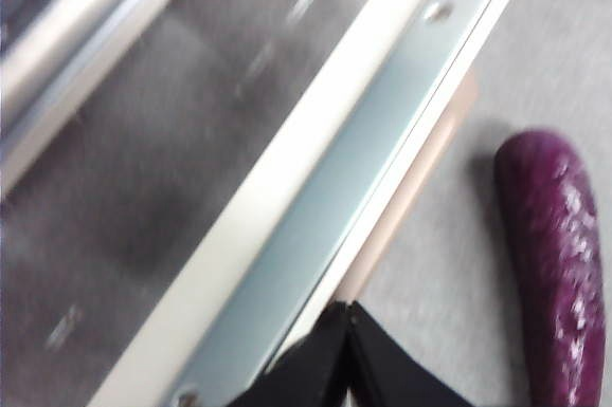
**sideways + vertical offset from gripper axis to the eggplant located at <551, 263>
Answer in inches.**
right by 3.7 inches; down by 1.0 inches

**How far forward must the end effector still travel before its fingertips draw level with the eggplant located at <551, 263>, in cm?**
9.6 centimeters

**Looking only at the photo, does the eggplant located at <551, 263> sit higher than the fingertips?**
yes

